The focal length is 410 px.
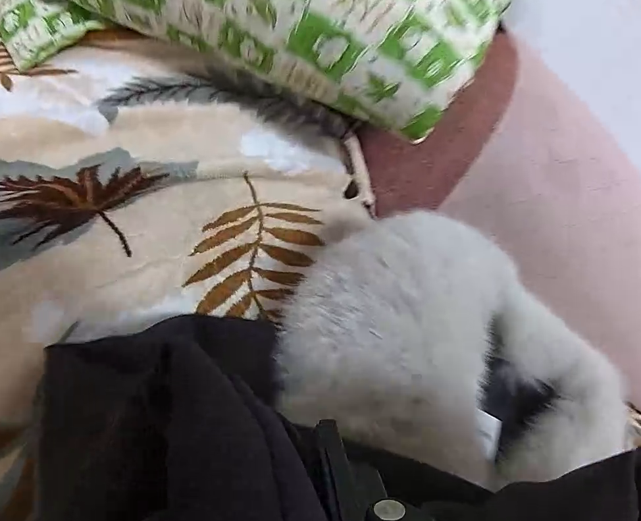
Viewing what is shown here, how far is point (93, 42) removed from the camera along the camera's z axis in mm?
283

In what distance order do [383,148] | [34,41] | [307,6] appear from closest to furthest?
[307,6]
[34,41]
[383,148]

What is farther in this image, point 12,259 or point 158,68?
point 158,68

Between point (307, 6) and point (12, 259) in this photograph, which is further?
point (307, 6)

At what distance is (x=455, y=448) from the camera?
0.19 m

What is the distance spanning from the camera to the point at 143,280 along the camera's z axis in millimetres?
227

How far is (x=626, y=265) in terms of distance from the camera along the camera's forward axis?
1.307 ft

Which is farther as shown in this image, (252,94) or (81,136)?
(252,94)

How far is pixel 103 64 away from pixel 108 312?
0.743 feet

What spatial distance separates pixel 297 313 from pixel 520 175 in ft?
0.92

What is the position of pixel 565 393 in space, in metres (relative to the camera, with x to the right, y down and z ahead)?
(0.198, 0.095, 0.268)

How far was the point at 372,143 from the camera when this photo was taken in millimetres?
392

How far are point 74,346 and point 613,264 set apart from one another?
0.53m

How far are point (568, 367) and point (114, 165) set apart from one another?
370 mm

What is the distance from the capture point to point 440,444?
19.0 centimetres

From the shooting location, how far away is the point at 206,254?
0.26 metres

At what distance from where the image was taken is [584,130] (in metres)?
0.39

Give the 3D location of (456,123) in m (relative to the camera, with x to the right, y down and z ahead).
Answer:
(0.128, -0.132, 0.354)

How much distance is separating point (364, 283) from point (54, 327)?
0.576 feet

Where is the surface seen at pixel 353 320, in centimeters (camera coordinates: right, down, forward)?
(1.8, 3.2, 21.6)

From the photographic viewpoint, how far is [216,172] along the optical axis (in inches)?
11.12

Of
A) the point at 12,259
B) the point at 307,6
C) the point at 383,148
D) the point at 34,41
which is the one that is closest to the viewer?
the point at 12,259

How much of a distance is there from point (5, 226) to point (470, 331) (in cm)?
28.7
